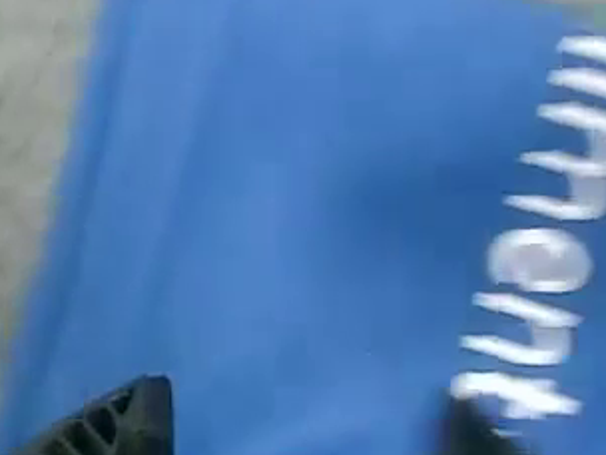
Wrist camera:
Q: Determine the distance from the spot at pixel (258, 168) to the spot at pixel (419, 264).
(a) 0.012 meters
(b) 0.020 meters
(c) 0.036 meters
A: (c)
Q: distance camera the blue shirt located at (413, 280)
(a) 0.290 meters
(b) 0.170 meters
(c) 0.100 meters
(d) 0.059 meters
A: (b)
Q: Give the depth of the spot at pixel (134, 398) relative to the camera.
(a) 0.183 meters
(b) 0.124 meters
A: (b)
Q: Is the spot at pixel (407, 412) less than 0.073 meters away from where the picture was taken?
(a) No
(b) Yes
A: (a)
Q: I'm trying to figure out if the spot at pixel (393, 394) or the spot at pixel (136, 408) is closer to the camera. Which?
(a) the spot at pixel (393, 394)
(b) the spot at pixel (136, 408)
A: (b)
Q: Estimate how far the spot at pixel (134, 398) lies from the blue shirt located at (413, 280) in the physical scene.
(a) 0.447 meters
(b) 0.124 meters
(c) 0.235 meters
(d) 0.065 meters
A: (d)
